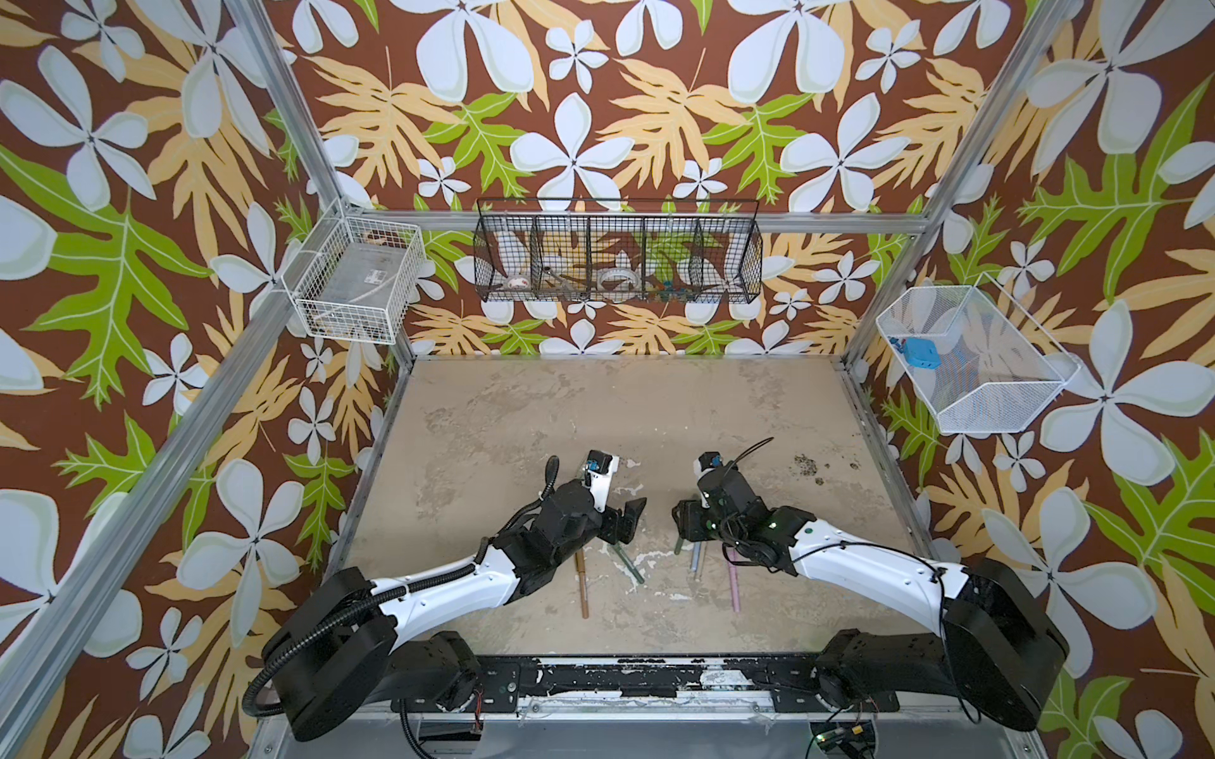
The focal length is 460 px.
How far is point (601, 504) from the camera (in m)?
0.733
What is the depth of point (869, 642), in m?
0.626
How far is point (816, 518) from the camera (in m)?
0.606
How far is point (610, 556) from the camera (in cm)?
89.6
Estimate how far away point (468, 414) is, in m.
1.110
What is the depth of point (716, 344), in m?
1.239
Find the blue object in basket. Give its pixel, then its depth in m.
(920, 353), 0.867 m
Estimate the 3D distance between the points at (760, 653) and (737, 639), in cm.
4.3
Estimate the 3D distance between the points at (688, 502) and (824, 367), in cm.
68.2
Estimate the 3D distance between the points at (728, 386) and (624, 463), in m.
0.349
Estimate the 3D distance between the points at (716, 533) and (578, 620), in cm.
30.3
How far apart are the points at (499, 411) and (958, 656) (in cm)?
92.7
